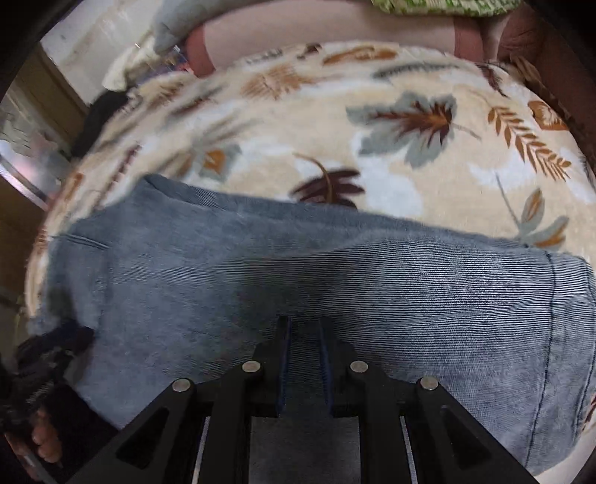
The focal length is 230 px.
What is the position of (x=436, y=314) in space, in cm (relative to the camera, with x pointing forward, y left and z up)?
(10.8, -7.4, -2.8)

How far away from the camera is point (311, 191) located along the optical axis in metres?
0.174

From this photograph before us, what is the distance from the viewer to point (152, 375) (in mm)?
141

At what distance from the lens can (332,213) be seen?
5.96 inches

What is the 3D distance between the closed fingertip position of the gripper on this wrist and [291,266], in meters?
0.036

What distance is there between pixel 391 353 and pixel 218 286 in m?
0.109

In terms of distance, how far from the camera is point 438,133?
0.172 meters

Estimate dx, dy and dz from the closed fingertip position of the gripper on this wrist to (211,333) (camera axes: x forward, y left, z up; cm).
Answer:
(0.7, 6.1, -1.0)

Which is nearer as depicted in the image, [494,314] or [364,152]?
[494,314]

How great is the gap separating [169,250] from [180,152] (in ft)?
0.580

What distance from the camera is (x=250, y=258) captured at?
14.1 centimetres

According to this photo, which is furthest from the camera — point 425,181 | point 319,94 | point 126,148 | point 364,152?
point 126,148

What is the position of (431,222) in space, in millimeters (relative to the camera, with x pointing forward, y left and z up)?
(141, -91, 28)

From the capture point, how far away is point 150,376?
140mm

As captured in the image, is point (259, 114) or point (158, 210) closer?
point (158, 210)

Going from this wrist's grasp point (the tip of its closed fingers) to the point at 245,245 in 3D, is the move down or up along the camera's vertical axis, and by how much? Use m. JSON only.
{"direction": "up", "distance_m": 0.048}

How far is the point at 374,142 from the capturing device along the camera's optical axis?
18.2 cm

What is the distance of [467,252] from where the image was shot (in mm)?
114

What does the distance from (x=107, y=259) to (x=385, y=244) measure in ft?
0.802

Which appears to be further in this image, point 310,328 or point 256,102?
point 256,102

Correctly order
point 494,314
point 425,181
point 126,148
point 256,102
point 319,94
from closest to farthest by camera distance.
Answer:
1. point 494,314
2. point 425,181
3. point 319,94
4. point 256,102
5. point 126,148

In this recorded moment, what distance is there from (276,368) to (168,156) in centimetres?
31.3

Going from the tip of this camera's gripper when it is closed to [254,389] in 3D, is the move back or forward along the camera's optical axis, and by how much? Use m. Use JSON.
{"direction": "back", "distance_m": 0.061}

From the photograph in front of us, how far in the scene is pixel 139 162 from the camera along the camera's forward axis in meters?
0.274

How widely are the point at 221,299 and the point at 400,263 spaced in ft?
0.359

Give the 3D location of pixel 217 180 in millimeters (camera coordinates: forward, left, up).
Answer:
(206, 84, 82)

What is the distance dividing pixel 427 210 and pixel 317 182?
0.089 m
